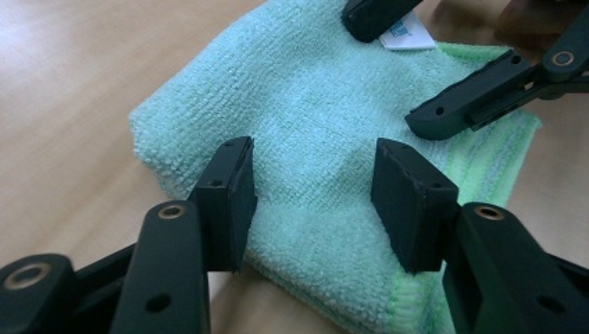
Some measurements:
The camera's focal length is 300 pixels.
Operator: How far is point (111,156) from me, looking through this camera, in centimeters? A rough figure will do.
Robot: Relative to the camera, point (111,156) sits at a depth of 11 centimeters.
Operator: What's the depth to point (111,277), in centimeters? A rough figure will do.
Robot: In camera coordinates, point (111,277) has a depth of 6 centimeters.
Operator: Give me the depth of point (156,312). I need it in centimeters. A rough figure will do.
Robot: The z-distance from the camera to point (156,312) is 5 centimeters.
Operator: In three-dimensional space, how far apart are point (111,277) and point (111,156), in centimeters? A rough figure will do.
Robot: Between point (111,277) and point (111,156), the distance is 7 centimeters.
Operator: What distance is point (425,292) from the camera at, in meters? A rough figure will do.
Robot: Point (425,292) lies at roughly 0.07 meters from the camera.
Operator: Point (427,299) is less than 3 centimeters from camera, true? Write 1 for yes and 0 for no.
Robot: 0
